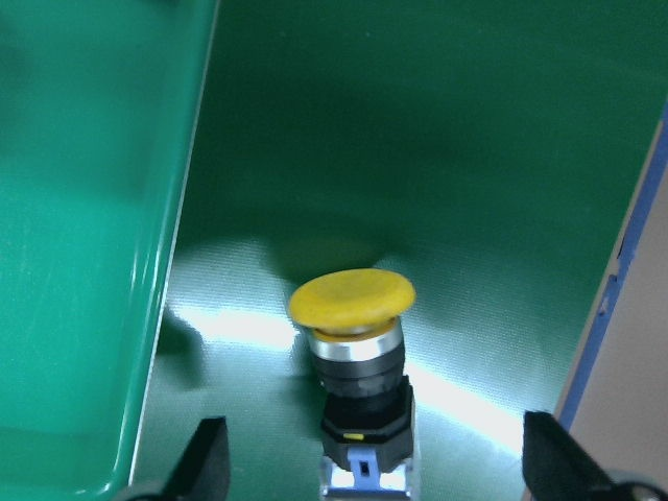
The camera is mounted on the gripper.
Question: How far do I shift left or right to line up with the yellow-capped button? (in mm)
Answer: left by 11

Question: Range to the yellow-capped button? (in mm) Digits only.
Answer: 151

